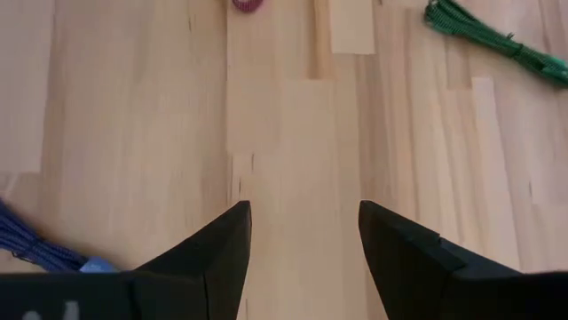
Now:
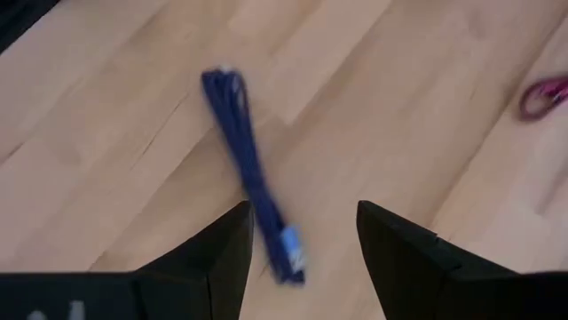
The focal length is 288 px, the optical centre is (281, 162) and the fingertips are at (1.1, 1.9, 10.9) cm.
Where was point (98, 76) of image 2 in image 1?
out of view
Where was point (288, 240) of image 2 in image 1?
[90, 271]
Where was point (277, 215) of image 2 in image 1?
[72, 256]
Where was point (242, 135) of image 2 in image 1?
out of view
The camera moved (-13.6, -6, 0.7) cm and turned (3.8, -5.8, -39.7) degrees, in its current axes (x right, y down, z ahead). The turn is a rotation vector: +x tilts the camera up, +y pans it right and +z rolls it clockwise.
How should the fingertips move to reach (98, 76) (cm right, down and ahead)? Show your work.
Match in image 1: out of view, so can't triangulate
Depth ~ 21.0 cm
Right of the camera ~ -13.5 cm
Down from the camera ~ -6.3 cm
From the fingertips = (right, down, depth) - fingertips = (-13.5, -6.3, 21.0) - (1.1, 1.9, 10.9) = (-14.6, -8.2, 10.1) cm
Between the fingers? no
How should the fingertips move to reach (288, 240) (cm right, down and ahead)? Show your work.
Match in image 1: (90, 271)
Lens distortion: small
Corrected for the turn = (90, 271) rotated by (-3.8, 5.8, 39.7) degrees = (96, 152)
Shift in x = 96 - 288 = -192 px
Pixels from centre = 96 - 281 = -185 px
Depth = (focal length * move right - pixels from centre * move ahead) / shift = (288 * (-13.6) - (-185) * 0.7) / (-192) = (-3916.8 - (-129.5)) / (-192) = -3787.3 / (-192) = 19.7 cm
Right of the camera = (x - centre x) * depth / focal length = (288 - 281) * 19.7 / 288 = 0.5 cm
Down from the camera = (y - centre y) * depth / focal length = (240 - 162) * 19.7 / 288 = 5.3 cm
From the fingertips = (right, down, depth) - fingertips = (0.5, 5.3, 19.7) - (1.1, 1.9, 10.9) = (-0.6, 3.4, 8.8) cm
Between the fingers? no
